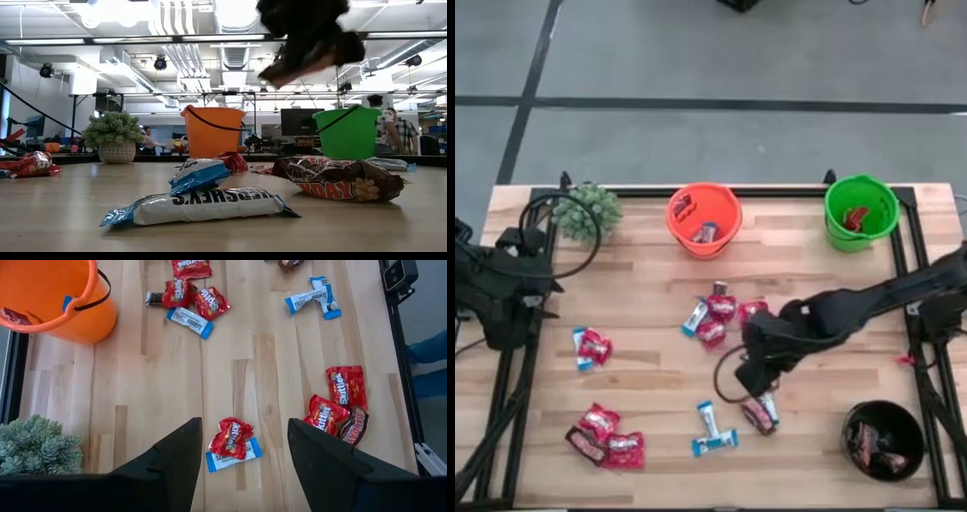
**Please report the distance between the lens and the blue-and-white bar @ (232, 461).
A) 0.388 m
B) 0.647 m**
A) 0.388 m

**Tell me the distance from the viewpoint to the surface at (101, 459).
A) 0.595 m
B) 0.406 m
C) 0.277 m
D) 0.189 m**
B) 0.406 m

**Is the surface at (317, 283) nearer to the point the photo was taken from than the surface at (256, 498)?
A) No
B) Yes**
A) No

